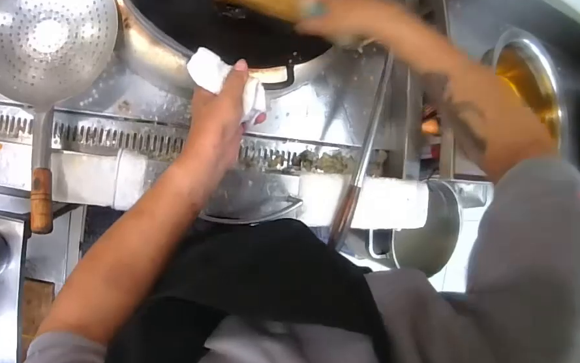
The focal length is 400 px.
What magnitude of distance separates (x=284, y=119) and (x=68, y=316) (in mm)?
554

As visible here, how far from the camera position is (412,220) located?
776mm

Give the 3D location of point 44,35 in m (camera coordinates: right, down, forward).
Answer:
(-0.412, -0.246, 0.556)

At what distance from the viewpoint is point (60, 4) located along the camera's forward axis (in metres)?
0.55

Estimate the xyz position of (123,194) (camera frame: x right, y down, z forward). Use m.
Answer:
(-0.262, 0.024, 0.598)

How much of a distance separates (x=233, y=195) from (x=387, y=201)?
0.997 ft

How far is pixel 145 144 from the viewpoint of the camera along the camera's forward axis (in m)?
0.69

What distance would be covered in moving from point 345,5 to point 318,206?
347mm

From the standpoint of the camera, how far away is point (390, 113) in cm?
87.3

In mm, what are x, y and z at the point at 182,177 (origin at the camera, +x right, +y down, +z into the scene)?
(-115, -4, 420)

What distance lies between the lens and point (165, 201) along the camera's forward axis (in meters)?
0.40

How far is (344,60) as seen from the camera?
2.701ft

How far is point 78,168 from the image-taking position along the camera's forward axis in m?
0.57

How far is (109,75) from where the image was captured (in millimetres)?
656

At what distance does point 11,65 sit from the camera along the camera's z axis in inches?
20.79
